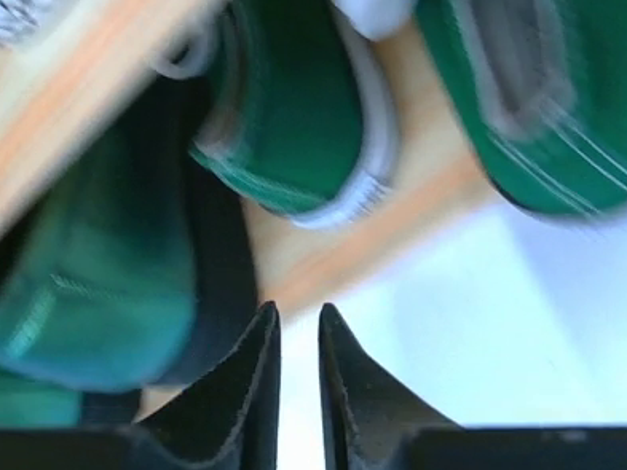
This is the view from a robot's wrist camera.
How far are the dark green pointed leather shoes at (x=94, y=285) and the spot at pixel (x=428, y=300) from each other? about 11.9 centimetres
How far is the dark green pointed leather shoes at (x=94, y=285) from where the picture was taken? about 21.6 centimetres
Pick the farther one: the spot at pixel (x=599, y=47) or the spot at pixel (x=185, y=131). the spot at pixel (x=185, y=131)
